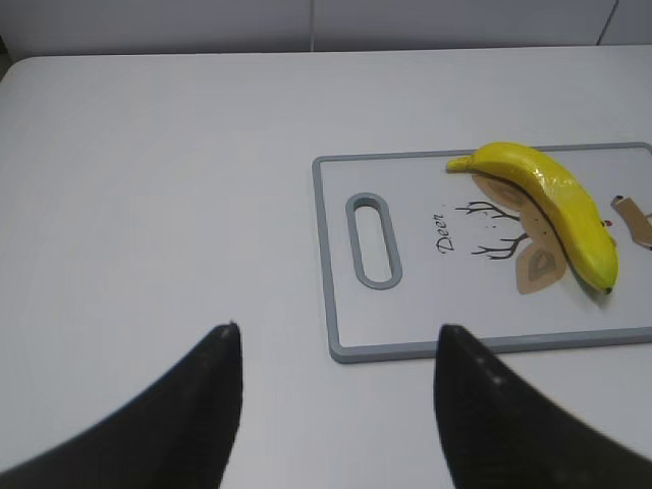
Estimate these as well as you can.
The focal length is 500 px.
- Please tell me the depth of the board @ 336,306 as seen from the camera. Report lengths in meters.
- It's 0.397 m away.
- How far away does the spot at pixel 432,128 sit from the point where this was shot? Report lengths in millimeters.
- The camera is 559 mm from the spot at pixel 432,128.
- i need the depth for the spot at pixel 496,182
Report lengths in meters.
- Depth: 0.493 m.
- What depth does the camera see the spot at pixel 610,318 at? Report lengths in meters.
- Maybe 0.392 m.
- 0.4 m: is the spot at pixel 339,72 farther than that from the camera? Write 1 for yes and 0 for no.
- 1
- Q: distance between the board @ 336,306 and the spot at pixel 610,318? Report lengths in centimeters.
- 21.3 cm or so.
